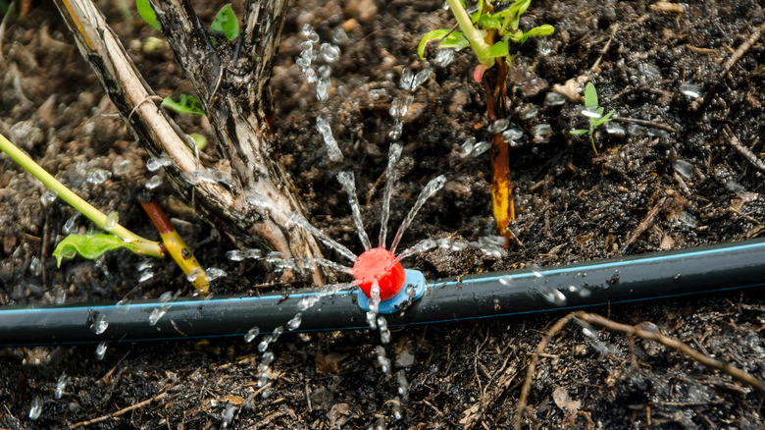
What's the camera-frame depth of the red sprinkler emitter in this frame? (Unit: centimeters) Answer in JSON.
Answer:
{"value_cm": 30.4}
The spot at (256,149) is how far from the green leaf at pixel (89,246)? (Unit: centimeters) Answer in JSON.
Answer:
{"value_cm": 7.7}
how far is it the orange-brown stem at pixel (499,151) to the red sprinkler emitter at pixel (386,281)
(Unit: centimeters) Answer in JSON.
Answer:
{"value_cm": 7.6}
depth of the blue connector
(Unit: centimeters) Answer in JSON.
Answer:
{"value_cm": 31.3}
